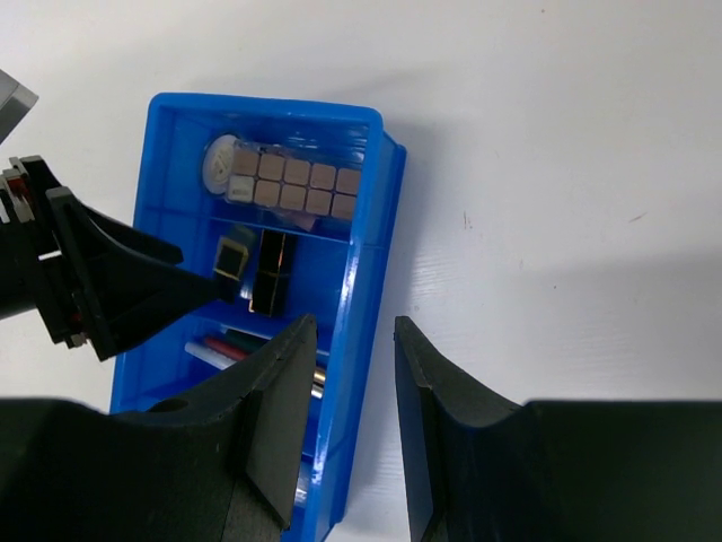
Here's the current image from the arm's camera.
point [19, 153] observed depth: 51.3 centimetres
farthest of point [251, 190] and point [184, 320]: Point [184, 320]
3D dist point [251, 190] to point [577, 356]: 28.3 centimetres
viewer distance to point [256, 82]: 41.3 centimetres
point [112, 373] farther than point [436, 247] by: 11.3 centimetres
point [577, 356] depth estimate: 33.1 centimetres
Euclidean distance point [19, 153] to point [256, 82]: 32.3 centimetres
